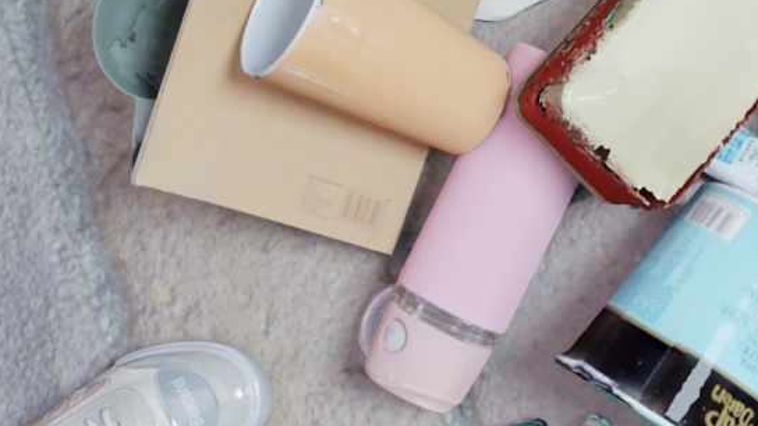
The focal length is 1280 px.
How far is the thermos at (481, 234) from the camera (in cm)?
69.8
